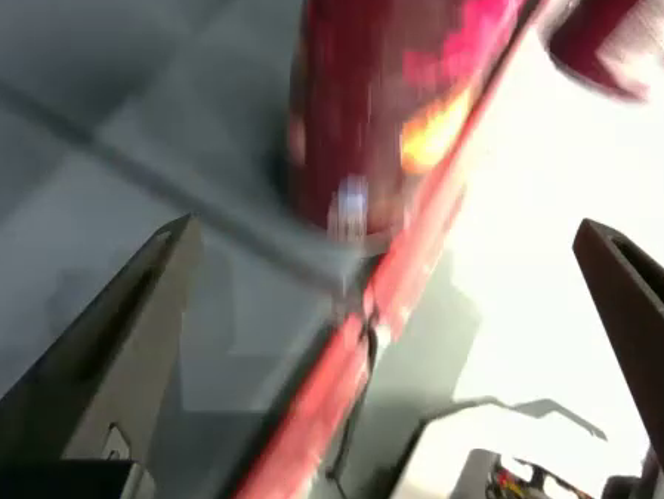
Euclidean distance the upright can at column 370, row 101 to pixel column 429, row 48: 2.5 centimeters.
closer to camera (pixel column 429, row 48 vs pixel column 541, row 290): Pixel column 429, row 48.
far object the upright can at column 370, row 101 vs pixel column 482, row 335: Pixel column 482, row 335.
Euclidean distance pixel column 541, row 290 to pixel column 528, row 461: 50.4 centimeters.
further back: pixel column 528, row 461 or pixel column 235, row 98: Pixel column 528, row 461.
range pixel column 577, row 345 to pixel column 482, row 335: 25.7 centimeters.
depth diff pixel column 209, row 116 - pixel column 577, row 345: -97.2 centimeters.
